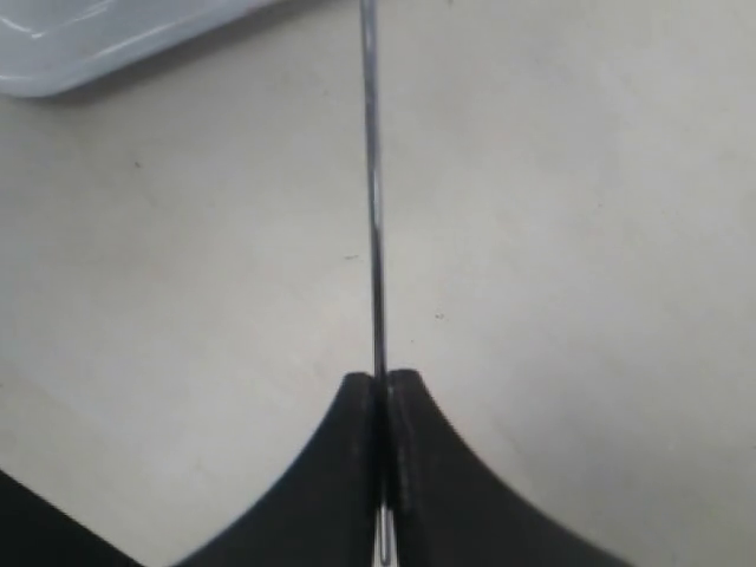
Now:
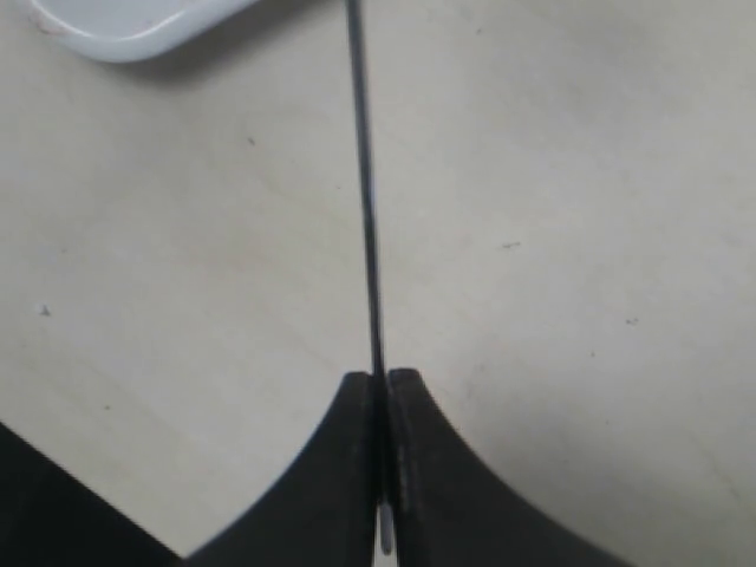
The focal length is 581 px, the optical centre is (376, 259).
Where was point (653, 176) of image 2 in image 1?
[453, 213]
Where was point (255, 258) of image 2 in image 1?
[137, 261]
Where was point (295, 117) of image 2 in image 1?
[174, 148]
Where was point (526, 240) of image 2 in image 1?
[360, 256]
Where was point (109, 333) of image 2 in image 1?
[0, 323]
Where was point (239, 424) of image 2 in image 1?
[119, 403]
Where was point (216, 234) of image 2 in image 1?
[102, 240]
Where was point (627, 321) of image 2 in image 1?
[435, 320]
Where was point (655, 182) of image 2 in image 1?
[454, 217]
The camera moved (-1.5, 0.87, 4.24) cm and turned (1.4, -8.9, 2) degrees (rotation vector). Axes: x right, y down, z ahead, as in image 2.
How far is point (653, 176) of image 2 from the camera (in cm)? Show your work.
Match in image 1: (453, 213)
Lens distortion: small
Without the rotation = (453, 213) rotated by (-1.4, 8.9, -2) degrees = (546, 222)
Disparity in x = 546 − 653 = -107 px
Pixels from centre = 546 − 376 = 170 px
Depth = (focal length × move right − pixels from centre × move ahead) ÷ disparity = (581 × (-1.5) − 170 × 4.24) ÷ (-107) = (-871.5 − 720.8) ÷ (-107) = -1592.3 ÷ (-107) = 14.9 cm
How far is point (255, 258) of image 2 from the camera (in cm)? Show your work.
Match in image 1: (137, 261)
Lens distortion: small
Without the rotation = (137, 261) rotated by (-1.4, 8.9, -2) degrees = (237, 281)
Disparity in y = 281 − 258 = 23 px
Pixels from centre = 281 − 259 = 22 px
Depth = (focal length × move down − pixels from centre × move ahead) ÷ disparity = (581 × 0.87 − 22 × 4.24) ÷ 23 = (505.47 − 93.28) ÷ 23 = 412.19 ÷ 23 = 17.9 cm
